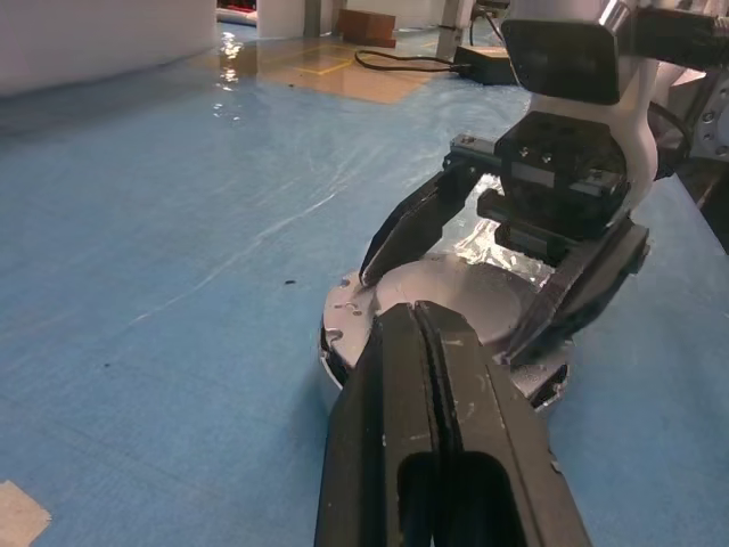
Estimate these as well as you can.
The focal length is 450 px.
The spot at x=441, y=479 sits 6 centimetres from the camera.
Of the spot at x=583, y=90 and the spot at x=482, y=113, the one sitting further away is the spot at x=482, y=113.
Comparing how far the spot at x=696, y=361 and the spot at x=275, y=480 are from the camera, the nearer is the spot at x=275, y=480.
